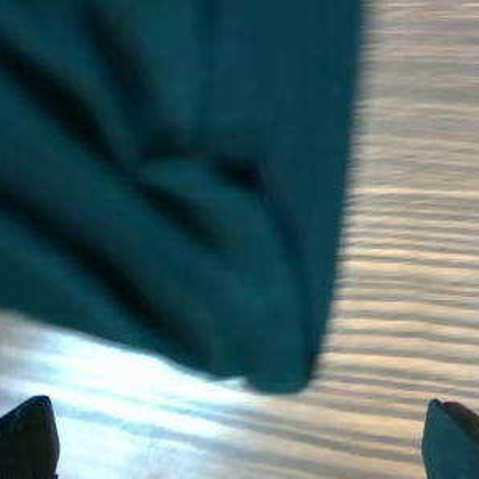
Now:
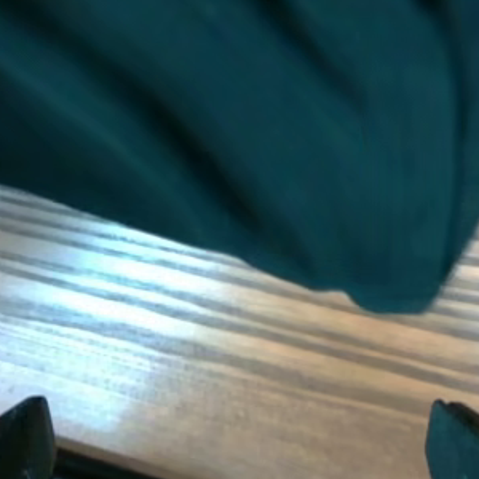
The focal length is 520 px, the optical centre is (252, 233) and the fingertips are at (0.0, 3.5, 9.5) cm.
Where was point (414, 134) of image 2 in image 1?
[261, 262]
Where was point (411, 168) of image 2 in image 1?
[265, 285]
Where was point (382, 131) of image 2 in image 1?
[237, 262]
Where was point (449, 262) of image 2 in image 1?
[312, 352]
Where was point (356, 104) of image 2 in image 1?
[214, 247]
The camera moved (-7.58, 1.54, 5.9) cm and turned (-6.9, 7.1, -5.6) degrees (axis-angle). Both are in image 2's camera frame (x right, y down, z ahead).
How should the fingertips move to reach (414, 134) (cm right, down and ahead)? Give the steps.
Match in image 1: (261, 262)
Lens distortion: small
With the camera's turn undone = (261, 262) rotated by (6.9, -7.1, 5.6) degrees = (197, 197)
Parallax in x = 197 − 414 = -217 px
Pixels from centre = 197 − 252 = -55 px
Depth = (focal length × move right − pixels from centre × move ahead) ÷ parallax = (520 × (-7.58) − (-55) × 5.9) ÷ (-217) = (-3941.6 − (-324.5)) ÷ (-217) = -3617.1 ÷ (-217) = 16.7 cm
Right of the camera = (x − centre x) × depth ÷ focal length = (414 − 252) × 16.7 ÷ 520 = 5.2 cm
Down from the camera = (y − centre y) × depth ÷ focal length = (134 − 233) × 16.7 ÷ 520 = -3.2 cm
Offset = (right, down, depth) − fingertips = (5.2, -3.2, 16.7) − (0.0, 3.5, 9.5) = (5.2, -6.7, 7.2) cm
Between the fingers? no
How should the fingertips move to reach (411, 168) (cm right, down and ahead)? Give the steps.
Match in image 1: (265, 285)
Lens distortion: small
With the camera's turn undone = (265, 285) rotated by (6.9, -7.1, 5.6) degrees = (198, 220)
Parallax in x = 198 − 411 = -213 px
Pixels from centre = 198 − 252 = -54 px
Depth = (focal length × move right − pixels from centre × move ahead) ÷ parallax = (520 × (-7.58) − (-54) × 5.9) ÷ (-213) = (-3941.6 − (-318.6)) ÷ (-213) = -3623 ÷ (-213) = 17.0 cm
Right of the camera = (x − centre x) × depth ÷ focal length = (411 − 252) × 17.0 ÷ 520 = 5.2 cm
Down from the camera = (y − centre y) × depth ÷ focal length = (168 − 233) × 17.0 ÷ 520 = -2.1 cm
Offset = (right, down, depth) − fingertips = (5.2, -2.1, 17.0) − (0.0, 3.5, 9.5) = (5.2, -5.6, 7.5) cm
Between the fingers? no
